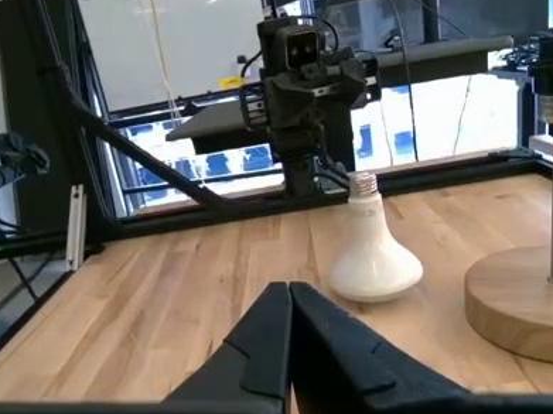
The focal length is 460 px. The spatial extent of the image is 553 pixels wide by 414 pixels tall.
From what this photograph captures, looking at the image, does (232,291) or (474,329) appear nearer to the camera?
(474,329)

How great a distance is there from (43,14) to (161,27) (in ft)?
7.57

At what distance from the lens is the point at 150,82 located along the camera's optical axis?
2889 mm

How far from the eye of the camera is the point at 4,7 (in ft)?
8.77

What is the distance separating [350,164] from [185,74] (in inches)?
80.45

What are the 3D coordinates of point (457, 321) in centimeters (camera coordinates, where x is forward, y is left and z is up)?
(41.2, -15.9, -10.2)

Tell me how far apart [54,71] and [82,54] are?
240.5cm

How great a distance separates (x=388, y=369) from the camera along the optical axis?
6.5 centimetres

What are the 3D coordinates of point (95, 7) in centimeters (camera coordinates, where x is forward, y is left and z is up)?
(275.3, 110.3, 121.2)

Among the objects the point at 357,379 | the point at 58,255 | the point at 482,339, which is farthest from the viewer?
the point at 58,255

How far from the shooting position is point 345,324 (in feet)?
0.27

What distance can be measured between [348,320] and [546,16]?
3.77 meters

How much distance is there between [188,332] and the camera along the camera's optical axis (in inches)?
18.16

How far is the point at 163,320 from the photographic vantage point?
1.622 ft

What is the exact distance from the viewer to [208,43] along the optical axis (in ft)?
9.27

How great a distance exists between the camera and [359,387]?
6.0 cm

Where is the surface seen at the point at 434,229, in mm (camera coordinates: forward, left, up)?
(607, -204, -30)

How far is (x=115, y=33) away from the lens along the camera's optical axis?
279.4 centimetres

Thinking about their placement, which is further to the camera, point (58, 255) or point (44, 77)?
point (58, 255)

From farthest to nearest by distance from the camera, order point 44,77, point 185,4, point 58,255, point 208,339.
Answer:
point 185,4 → point 58,255 → point 44,77 → point 208,339

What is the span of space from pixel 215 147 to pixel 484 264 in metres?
0.75

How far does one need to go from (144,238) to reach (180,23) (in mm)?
2365

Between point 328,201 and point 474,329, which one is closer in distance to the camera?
point 474,329
